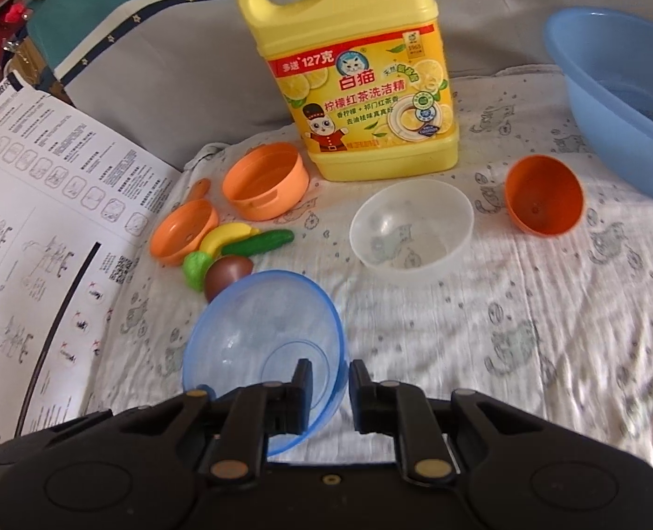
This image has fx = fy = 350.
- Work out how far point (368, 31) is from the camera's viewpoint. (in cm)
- 21 cm
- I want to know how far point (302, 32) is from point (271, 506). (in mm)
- 279 mm
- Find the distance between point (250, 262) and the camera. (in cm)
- 32 cm
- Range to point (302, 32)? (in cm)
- 22 cm
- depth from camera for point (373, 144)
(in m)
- 0.30 m
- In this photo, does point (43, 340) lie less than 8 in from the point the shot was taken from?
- no
